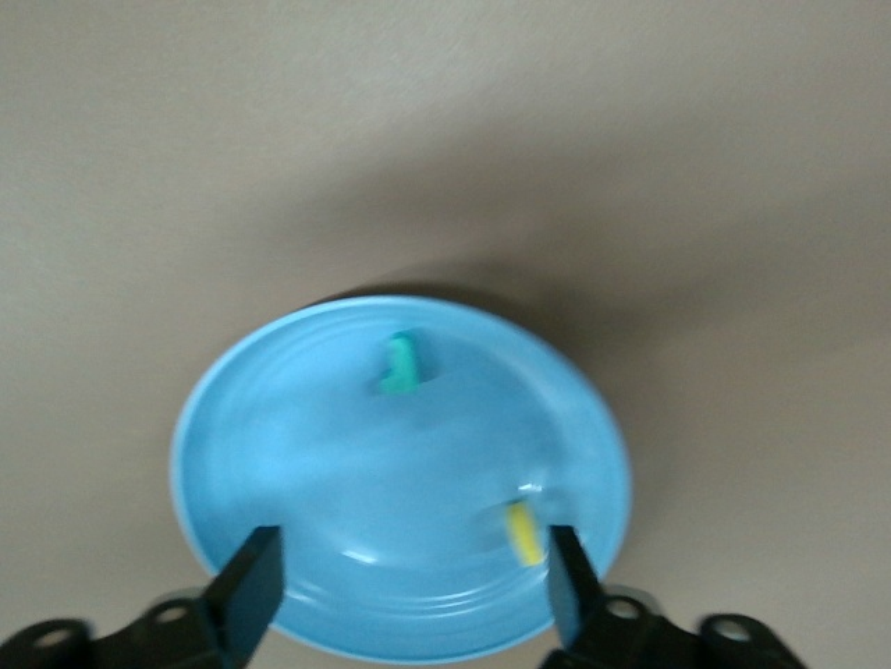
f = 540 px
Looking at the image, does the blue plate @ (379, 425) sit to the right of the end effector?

no

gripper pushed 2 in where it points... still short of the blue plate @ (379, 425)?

yes

